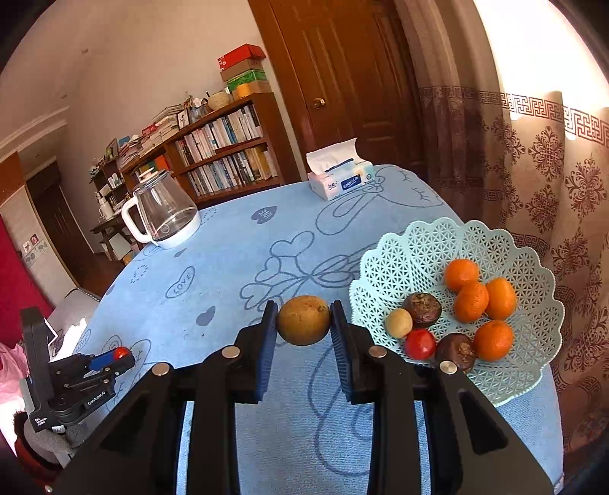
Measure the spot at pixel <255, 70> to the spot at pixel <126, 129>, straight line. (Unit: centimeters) The distance is about 154.7cm.
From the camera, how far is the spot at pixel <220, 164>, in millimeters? 1437mm or so.
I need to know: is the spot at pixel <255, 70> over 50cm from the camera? yes
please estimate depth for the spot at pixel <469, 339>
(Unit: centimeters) Close to 15.6cm.
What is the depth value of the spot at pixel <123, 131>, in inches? Estimated at 63.4in.
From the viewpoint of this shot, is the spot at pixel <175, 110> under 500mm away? no
